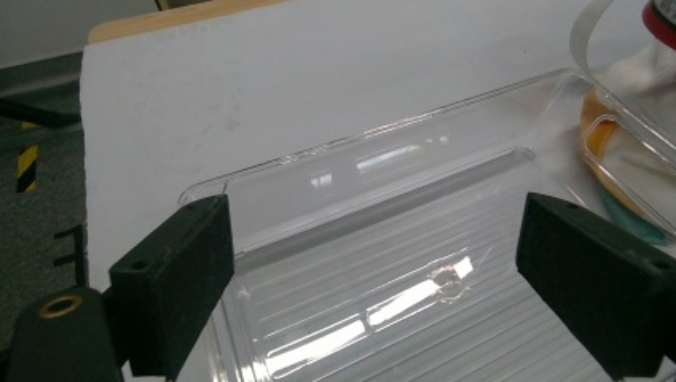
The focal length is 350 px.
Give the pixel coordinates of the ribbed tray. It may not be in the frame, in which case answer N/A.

(335, 156)

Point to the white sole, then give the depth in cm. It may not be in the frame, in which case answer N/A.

N/A

